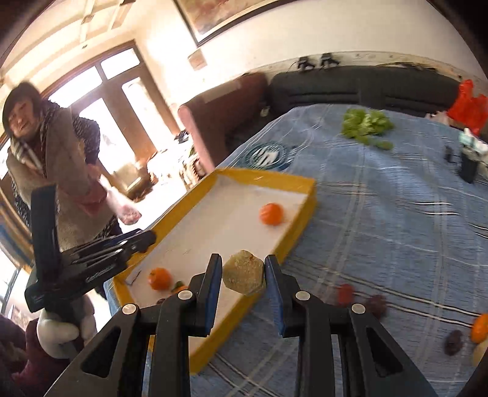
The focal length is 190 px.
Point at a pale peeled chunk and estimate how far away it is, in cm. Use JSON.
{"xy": [243, 271], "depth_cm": 11.7}
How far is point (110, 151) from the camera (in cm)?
235.3
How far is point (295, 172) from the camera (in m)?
0.364
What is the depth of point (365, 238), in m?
0.207
